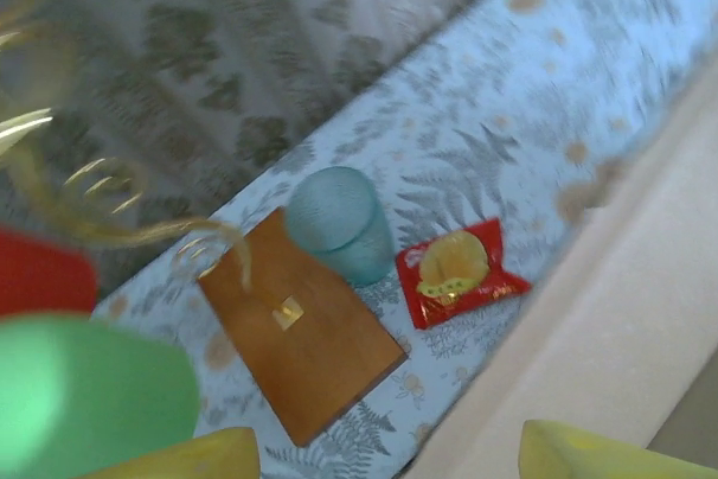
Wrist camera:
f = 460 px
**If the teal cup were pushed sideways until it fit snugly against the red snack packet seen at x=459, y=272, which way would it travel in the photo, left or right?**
Right

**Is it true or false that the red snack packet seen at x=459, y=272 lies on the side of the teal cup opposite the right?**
False

